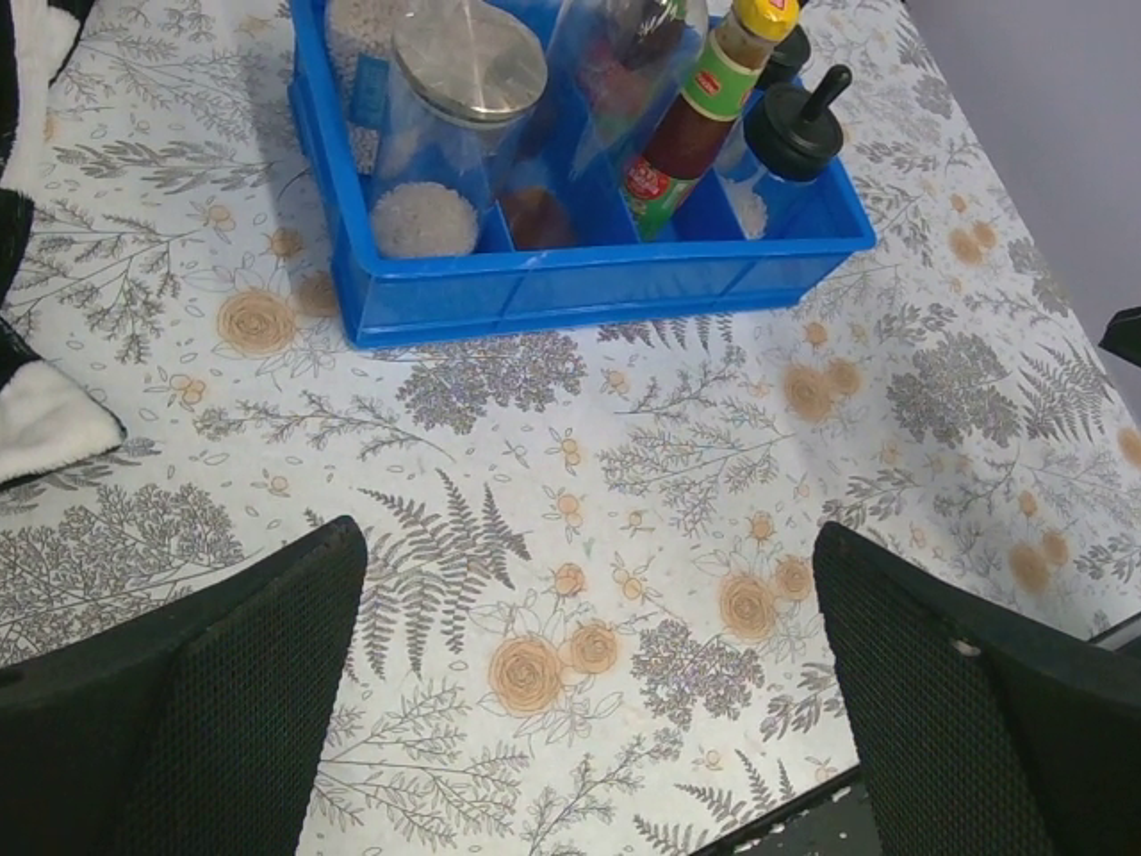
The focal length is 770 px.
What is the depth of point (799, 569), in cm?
49.4
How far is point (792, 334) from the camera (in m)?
0.574
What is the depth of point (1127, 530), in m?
0.644
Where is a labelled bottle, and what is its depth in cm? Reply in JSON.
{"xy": [674, 159], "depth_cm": 44.8}
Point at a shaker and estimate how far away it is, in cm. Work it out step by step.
Location: (464, 52)
Edges: (384, 121), (515, 141)
Size in pixels = sqrt((515 - 384)^2 + (141 - 121)^2) = 133 px
Physical size ≈ 5.9 cm
Depth = focal length * physical size / size in pixels = 770 * 5.9 / 133 = 34.2 cm
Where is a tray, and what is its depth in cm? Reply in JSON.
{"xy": [418, 302], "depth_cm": 40.3}
